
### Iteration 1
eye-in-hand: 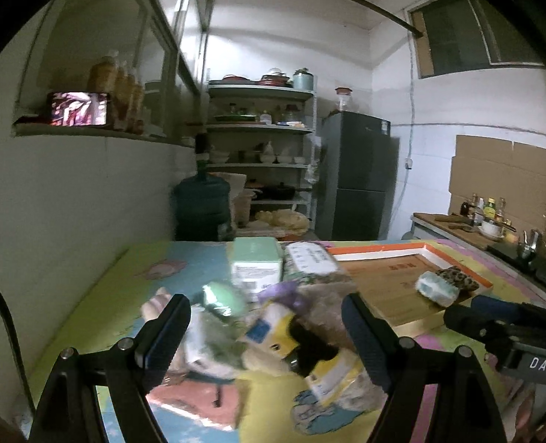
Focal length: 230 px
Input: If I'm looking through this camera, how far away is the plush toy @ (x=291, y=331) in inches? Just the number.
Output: 6.8
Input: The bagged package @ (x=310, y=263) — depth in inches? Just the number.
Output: 11.8
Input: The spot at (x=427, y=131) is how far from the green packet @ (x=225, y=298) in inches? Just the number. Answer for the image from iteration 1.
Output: 85.6
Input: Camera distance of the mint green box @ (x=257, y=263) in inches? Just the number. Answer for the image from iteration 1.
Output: 11.3

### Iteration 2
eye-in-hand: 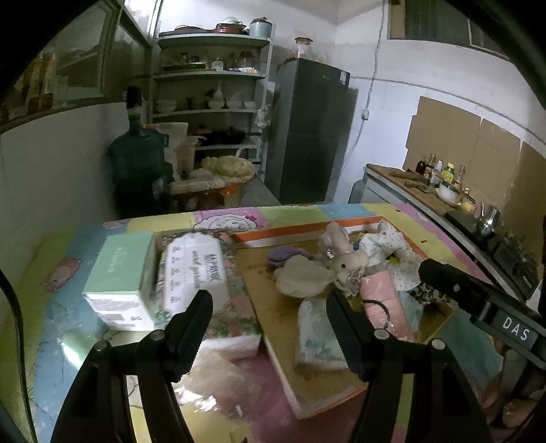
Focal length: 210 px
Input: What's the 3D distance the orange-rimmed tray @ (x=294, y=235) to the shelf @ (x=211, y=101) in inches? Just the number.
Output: 66.6
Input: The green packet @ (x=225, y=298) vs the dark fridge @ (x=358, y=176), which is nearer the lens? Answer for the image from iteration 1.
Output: green packet
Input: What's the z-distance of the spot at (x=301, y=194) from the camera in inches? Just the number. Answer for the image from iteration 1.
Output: 87.7
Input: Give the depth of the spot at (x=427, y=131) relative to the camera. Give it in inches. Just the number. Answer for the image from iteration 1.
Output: 62.6
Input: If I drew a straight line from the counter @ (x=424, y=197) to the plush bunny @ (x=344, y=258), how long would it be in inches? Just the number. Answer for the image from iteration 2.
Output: 37.7
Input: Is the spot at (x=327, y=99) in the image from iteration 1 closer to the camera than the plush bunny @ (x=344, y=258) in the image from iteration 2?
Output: no
